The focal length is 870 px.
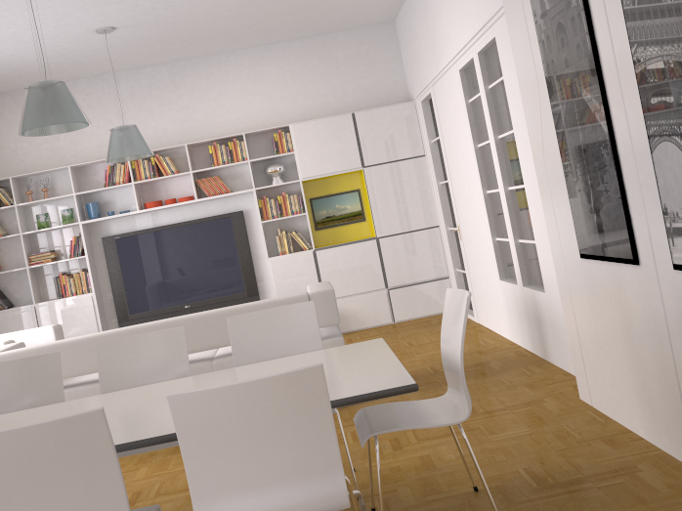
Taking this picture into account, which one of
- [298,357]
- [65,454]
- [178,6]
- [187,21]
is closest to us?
[65,454]

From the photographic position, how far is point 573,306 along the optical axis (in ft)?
16.3

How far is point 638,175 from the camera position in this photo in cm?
366

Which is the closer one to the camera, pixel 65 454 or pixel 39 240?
pixel 65 454

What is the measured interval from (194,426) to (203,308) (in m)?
7.61

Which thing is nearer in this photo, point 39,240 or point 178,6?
point 178,6

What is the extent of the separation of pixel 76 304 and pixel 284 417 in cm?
774

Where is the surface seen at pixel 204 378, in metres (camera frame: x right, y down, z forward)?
(-0.63, 0.57, 4.06)

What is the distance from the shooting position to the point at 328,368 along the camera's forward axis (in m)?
3.67

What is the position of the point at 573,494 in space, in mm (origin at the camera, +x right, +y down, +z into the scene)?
(980, 1009, 3718)

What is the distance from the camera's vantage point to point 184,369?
179 inches

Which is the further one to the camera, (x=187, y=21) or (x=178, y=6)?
(x=187, y=21)

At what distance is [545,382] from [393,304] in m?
4.30

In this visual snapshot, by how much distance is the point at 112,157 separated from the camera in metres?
7.99

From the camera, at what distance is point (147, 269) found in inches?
396

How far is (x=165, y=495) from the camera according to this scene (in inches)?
192

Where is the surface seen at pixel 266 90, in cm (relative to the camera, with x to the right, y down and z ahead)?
(-89, -196, 1022)

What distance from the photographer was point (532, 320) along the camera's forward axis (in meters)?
6.65

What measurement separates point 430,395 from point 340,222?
443cm

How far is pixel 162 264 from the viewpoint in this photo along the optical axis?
10070 millimetres

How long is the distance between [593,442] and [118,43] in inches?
253

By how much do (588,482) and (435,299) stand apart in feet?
20.4

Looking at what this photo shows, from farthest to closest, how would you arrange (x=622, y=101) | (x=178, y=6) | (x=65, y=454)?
(x=178, y=6), (x=622, y=101), (x=65, y=454)
